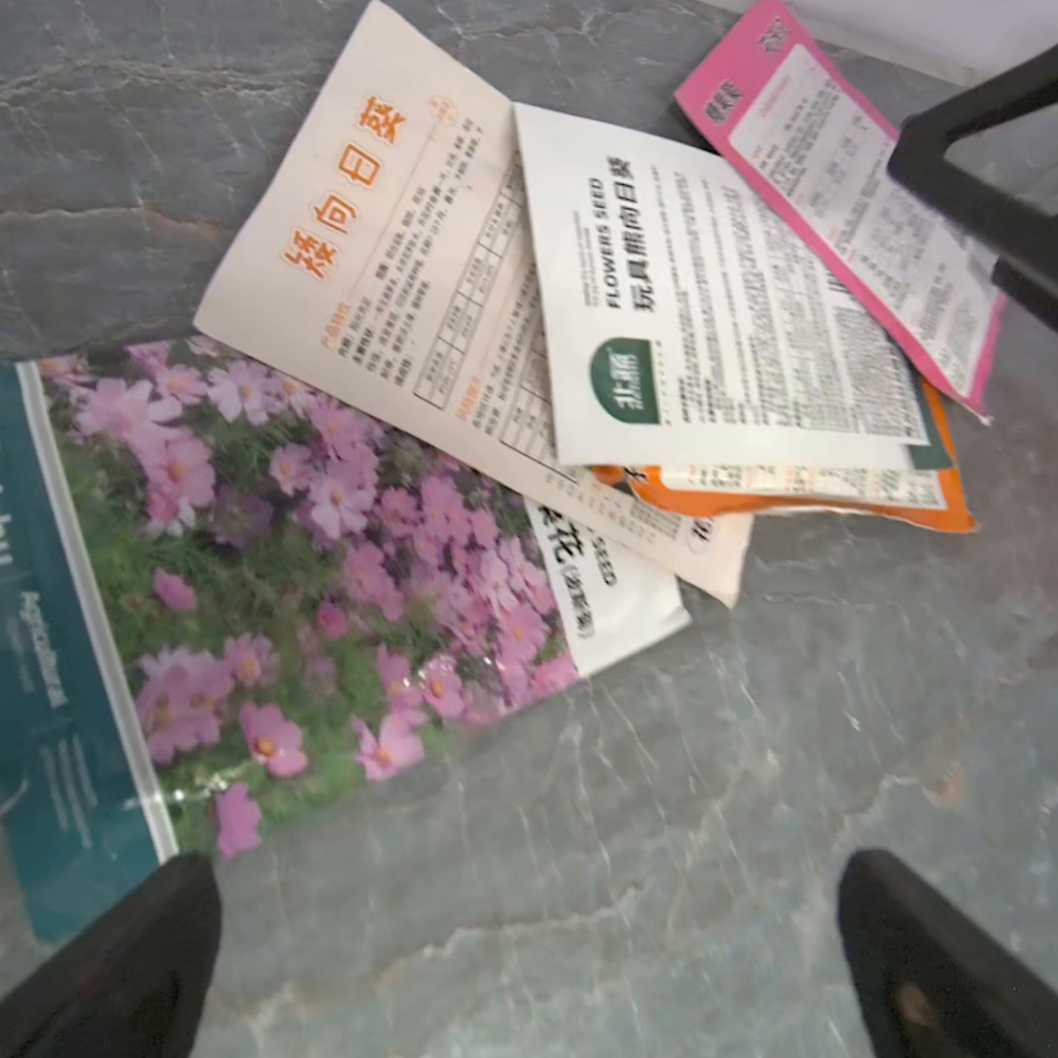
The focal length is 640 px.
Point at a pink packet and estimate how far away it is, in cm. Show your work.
Location: (784, 116)
Opposite edges: (720, 43), (994, 349)
Size in pixels = √((994 − 720)² + (349 − 43)²) = 411 px
Physical size ≈ 17.0 cm
Distance from the camera = focal length × physical size / size in pixels = 640 × 17.0 / 411 = 26.5 cm
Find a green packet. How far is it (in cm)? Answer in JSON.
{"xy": [250, 597], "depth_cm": 15.5}
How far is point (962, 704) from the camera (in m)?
0.242
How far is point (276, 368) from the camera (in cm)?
16.5
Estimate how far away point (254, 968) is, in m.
0.143
